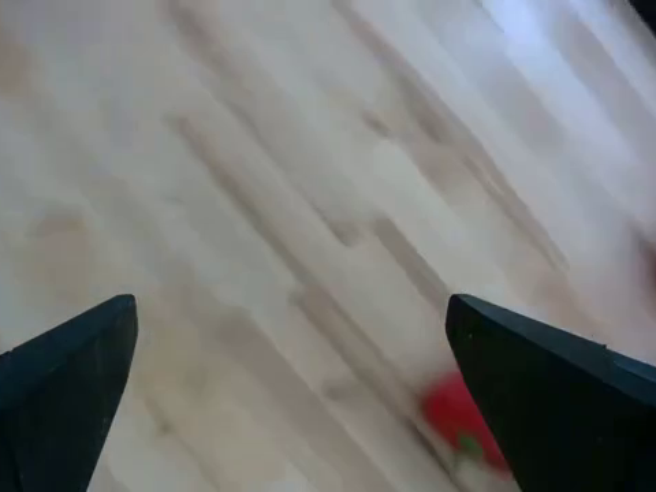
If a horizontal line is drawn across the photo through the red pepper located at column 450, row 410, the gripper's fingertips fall above it.
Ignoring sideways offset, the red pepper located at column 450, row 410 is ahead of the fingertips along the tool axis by 0.16 metres.
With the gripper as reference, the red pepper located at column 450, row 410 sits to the right.
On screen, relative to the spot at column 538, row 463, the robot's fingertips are higher.
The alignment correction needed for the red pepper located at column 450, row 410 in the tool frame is 0.12 metres to the right and 0.16 metres down.
